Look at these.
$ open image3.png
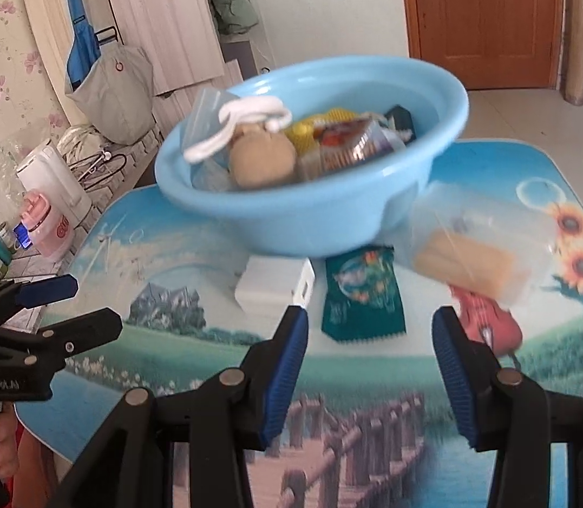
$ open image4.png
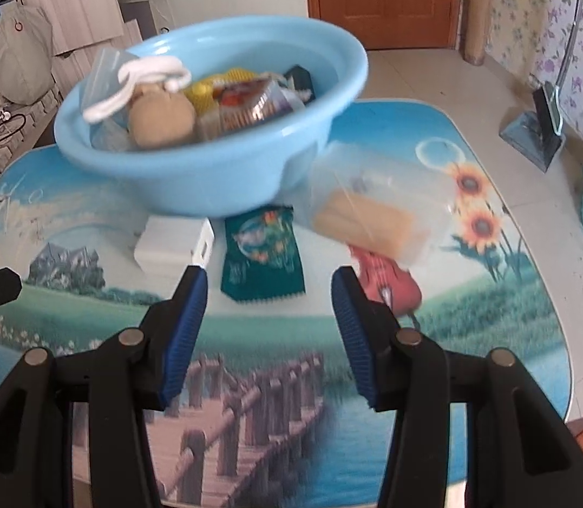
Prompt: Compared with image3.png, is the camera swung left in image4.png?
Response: No.

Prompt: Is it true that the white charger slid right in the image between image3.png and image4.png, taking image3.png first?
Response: No.

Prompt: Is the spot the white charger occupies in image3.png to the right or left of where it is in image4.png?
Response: Right.

